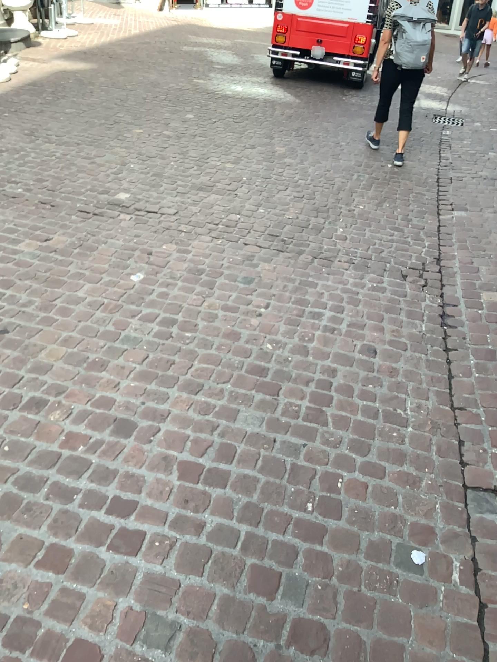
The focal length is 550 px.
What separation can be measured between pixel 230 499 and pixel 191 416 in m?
0.41

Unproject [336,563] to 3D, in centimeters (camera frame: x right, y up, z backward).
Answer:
(26, -71, -164)

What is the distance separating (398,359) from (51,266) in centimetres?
188

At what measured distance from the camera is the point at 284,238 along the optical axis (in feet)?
11.7

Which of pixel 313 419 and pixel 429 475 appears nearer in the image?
pixel 429 475

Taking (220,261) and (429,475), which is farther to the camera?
(220,261)

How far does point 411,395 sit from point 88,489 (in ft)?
4.40

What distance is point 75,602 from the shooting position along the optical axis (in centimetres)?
149

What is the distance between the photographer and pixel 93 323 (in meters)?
2.59

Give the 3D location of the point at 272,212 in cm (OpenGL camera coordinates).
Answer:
(17, 79, -393)

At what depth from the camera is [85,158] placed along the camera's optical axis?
4664mm

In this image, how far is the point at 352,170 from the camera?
16.1ft

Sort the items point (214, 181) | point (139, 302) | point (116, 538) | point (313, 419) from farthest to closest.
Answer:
point (214, 181)
point (139, 302)
point (313, 419)
point (116, 538)

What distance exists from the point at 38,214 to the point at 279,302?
1762mm

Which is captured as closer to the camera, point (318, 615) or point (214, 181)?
point (318, 615)

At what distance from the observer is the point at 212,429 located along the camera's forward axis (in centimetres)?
207

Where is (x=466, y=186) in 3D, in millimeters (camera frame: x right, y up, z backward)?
(1871, 1180, -4750)

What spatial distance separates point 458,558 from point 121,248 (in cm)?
239

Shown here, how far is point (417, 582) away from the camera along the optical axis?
1.61 metres

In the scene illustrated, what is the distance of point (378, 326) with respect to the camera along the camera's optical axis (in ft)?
9.11

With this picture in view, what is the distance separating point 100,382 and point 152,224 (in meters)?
1.60

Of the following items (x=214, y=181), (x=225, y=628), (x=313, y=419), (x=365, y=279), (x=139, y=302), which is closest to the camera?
(x=225, y=628)

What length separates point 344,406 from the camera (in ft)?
7.36
